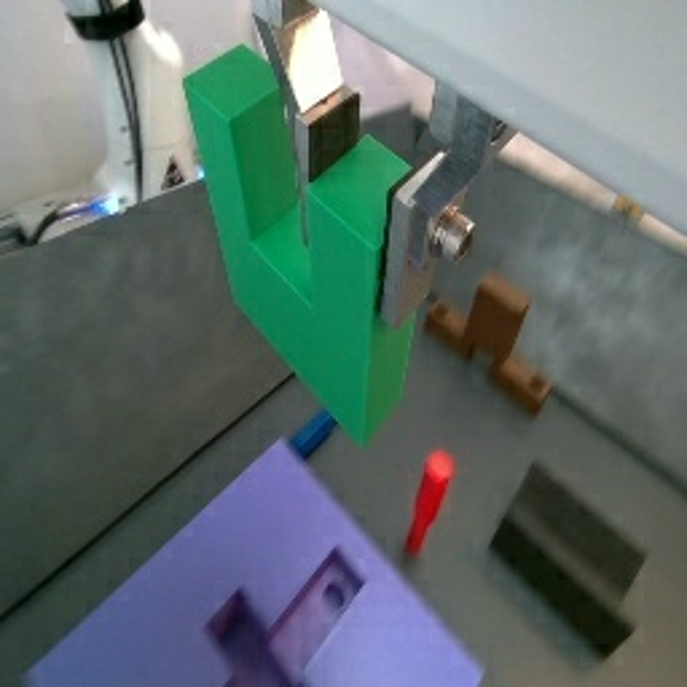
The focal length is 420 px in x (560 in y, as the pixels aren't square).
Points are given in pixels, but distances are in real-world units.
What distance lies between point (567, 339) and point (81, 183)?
871 mm

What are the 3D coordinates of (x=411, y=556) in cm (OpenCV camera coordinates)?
(7.7, 15.8, 42.0)

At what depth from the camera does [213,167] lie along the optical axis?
0.178 m

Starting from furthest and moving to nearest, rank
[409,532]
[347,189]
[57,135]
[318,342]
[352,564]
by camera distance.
[57,135] → [409,532] → [352,564] → [318,342] → [347,189]

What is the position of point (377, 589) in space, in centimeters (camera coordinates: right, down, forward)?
(3.4, 14.9, 34.2)

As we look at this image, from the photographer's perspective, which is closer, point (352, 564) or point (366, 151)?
point (366, 151)

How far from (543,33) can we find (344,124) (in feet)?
0.268

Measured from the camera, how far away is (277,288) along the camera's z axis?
0.186 meters

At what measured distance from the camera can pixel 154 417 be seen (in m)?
0.430

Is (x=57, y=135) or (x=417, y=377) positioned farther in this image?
(x=57, y=135)

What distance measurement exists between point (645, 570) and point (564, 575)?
134 millimetres

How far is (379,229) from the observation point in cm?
12.6

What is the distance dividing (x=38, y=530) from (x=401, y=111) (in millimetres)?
658

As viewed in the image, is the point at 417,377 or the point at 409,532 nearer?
the point at 409,532

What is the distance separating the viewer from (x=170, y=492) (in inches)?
16.98

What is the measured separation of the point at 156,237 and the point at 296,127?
362 mm

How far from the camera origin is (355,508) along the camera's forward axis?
445mm

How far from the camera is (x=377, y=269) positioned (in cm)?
12.7

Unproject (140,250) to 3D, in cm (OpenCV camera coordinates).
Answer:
(-20.1, -7.4, 43.2)

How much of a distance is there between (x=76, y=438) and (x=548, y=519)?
47.9 centimetres

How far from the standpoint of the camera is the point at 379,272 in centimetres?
13.1

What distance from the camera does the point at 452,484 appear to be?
1.562 ft

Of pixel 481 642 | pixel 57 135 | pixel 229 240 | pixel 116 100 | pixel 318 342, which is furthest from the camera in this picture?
pixel 57 135
